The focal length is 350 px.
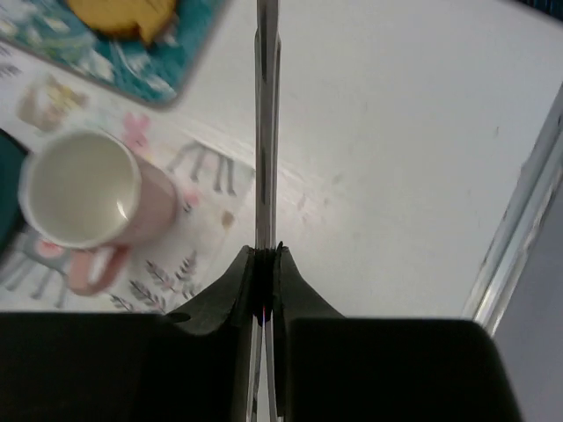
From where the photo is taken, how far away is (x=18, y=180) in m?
0.326

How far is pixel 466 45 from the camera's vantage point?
1.175 feet

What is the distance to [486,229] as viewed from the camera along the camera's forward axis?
0.343m

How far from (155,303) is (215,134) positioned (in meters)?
0.178

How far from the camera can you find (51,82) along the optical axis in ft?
1.168

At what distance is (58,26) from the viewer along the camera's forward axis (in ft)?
1.175

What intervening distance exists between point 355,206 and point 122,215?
8.38 inches

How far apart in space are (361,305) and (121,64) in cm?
34.6

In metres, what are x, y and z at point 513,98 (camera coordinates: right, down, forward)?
(0.240, -0.123, 0.353)

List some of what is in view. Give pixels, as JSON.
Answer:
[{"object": "thin metal utensil", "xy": [266, 123]}]

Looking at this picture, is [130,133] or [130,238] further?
[130,133]

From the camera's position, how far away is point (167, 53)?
35.5 centimetres

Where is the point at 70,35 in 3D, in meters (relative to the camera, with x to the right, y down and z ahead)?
(-0.221, -0.190, 0.357)

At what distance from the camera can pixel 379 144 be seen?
1.147ft

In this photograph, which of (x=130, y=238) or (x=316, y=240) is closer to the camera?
(x=130, y=238)

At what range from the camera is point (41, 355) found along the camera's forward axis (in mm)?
32

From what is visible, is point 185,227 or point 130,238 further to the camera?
point 185,227

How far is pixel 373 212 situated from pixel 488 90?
0.178 m
